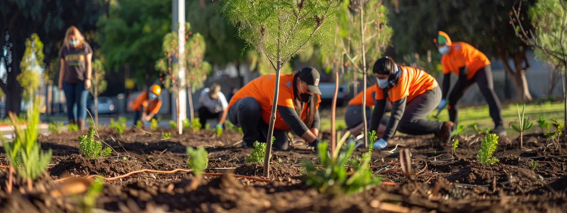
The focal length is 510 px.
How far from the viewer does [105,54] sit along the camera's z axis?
2644 centimetres

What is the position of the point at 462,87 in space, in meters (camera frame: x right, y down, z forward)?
(2.61, -0.27, 7.50)

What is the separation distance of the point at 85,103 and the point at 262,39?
221 inches

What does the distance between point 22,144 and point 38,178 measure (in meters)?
0.22

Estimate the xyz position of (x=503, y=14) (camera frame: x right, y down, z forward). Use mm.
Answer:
(6632, -2764, 15492)

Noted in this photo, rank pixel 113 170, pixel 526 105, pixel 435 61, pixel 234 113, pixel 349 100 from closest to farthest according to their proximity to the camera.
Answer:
1. pixel 113 170
2. pixel 234 113
3. pixel 526 105
4. pixel 435 61
5. pixel 349 100

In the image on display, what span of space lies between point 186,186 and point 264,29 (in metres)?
1.68

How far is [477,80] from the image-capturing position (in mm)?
7371

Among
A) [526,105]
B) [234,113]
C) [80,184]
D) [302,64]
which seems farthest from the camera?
[302,64]

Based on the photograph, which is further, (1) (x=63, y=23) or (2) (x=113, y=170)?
(1) (x=63, y=23)

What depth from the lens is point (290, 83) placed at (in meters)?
5.59

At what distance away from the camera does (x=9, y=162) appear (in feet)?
14.8

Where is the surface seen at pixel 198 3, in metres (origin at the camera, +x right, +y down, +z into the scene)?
(-3.58, -4.37, 21.72)

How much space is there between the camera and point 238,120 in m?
6.39

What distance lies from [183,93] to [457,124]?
17.9 ft

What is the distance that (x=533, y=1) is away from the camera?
1399 cm

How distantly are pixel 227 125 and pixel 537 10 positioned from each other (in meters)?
5.67

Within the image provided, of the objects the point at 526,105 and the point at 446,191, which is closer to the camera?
the point at 446,191

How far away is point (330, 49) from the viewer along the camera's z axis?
3.95 meters

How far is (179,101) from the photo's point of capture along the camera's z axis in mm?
10414

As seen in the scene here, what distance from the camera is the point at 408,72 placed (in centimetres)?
617

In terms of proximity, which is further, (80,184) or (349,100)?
(349,100)

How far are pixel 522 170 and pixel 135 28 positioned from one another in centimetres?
2372
